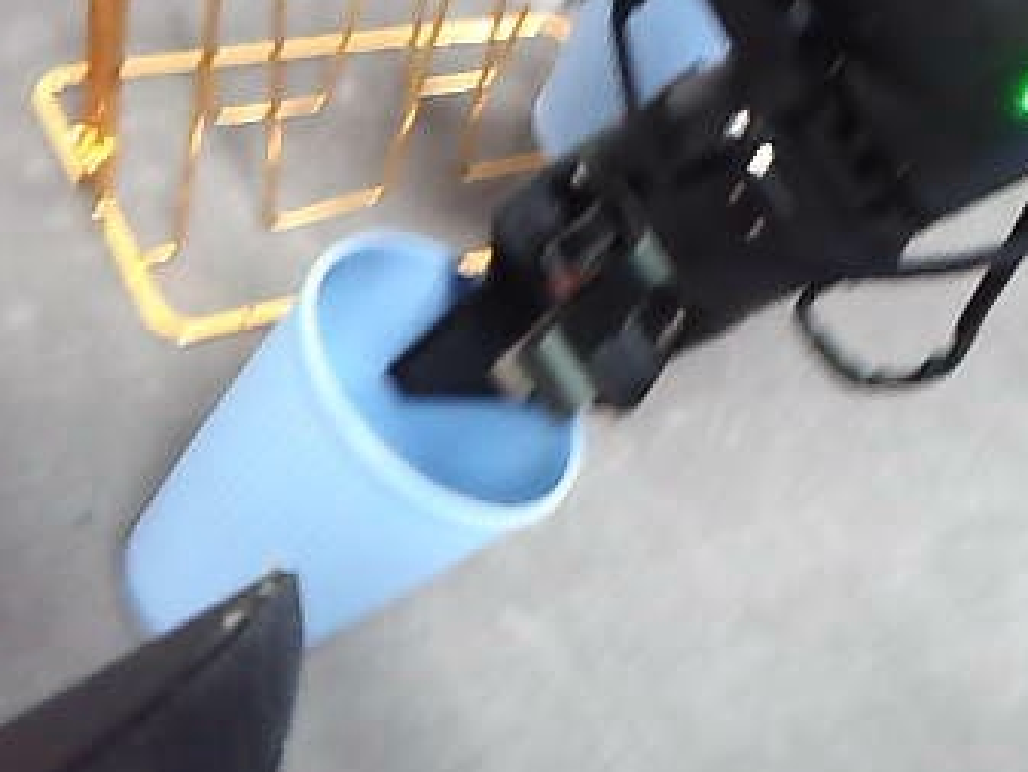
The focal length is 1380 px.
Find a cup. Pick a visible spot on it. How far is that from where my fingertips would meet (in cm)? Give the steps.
Where the fingertips would meet: at (699, 610), depth ~ 13.3 cm
Cup: at (343, 480), depth ~ 31.5 cm
Forward = object depth - fingertip depth = 31.5 - 13.3 = 18.2 cm
Right of the fingertips ~ -8.1 cm
Down from the fingertips ~ 0.7 cm
Straight-line distance = sqrt(forward**2 + right**2 + down**2) = sqrt(18.2**2 + (-8.1)**2 + 0.7**2) = 19.9 cm
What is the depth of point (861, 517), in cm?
50.8
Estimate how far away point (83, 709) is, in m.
0.100
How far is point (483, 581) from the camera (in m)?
0.441
